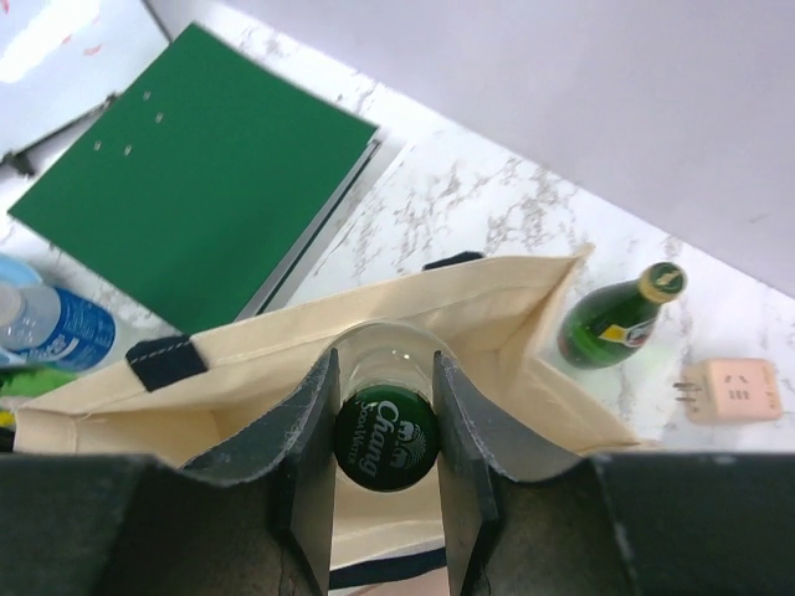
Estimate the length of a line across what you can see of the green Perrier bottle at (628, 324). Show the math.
Real span ≈ 6.0 cm
Endpoints: (609, 285), (639, 346)
Apparent span = sqrt((639 - 609)^2 + (346 - 285)^2) = 68 px
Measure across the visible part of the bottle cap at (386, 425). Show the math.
Real span ≈ 2.7 cm
Endpoints: (386, 385), (386, 491)
Apparent span = 491 - 385 = 106 px
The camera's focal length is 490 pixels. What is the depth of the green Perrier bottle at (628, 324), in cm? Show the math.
Distance from the camera = focal length * real span / apparent span = 490 * 6.0 / 68 = 43.2 cm
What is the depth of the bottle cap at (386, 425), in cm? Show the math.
Distance from the camera = focal length * real span / apparent span = 490 * 2.7 / 106 = 12.5 cm
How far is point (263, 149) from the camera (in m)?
0.557
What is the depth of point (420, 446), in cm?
12.3
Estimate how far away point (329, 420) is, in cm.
9.4
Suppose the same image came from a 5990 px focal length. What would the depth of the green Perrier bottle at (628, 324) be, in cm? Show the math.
Distance from the camera = focal length * real span / apparent span = 5990 * 6.0 / 68 = 528.5 cm
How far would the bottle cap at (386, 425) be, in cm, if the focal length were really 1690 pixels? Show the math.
Distance from the camera = focal length * real span / apparent span = 1690 * 2.7 / 106 = 43.0 cm
